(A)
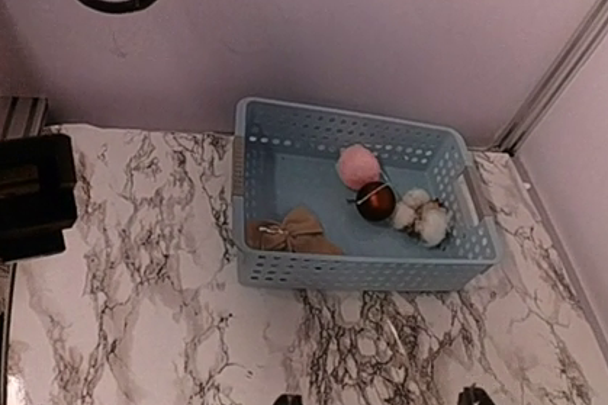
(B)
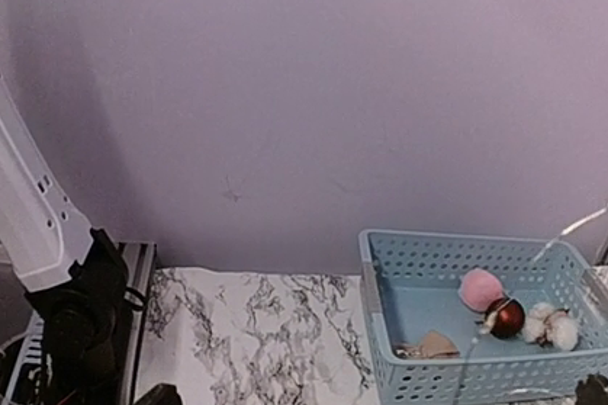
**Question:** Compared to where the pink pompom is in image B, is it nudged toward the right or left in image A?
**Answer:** left

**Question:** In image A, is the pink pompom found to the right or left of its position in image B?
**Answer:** left

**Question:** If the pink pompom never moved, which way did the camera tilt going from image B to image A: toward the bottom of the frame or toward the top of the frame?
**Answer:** toward the bottom of the frame

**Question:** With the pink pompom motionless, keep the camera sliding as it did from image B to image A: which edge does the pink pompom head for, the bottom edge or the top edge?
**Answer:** the top edge

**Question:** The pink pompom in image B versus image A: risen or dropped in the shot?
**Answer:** dropped

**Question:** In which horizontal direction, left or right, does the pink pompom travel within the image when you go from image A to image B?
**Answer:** right

